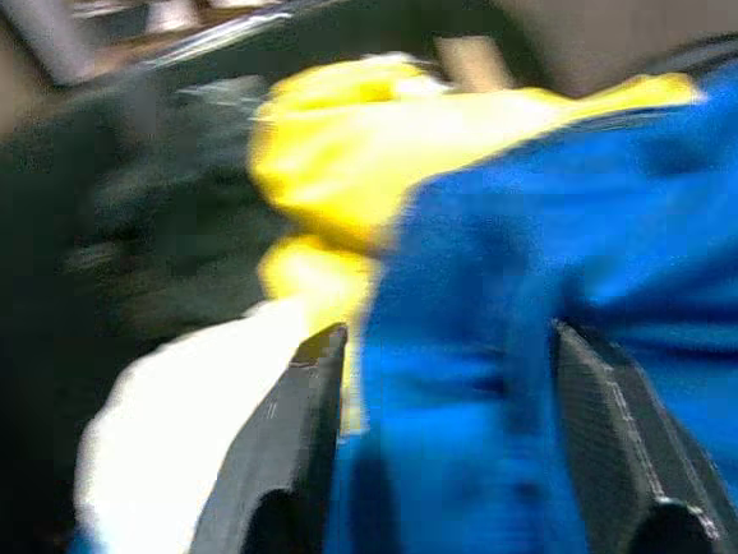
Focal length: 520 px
So how far is pixel <587, 488> from pixel <296, 317> (mm)?
Looks like 127 mm.
Estimate depth: pixel <160, 303>. (in mm)
Maybe 227 mm.
What's the distance from my viewpoint to pixel <296, 317> (mm)?
The camera is 191 mm from pixel <296, 317>.
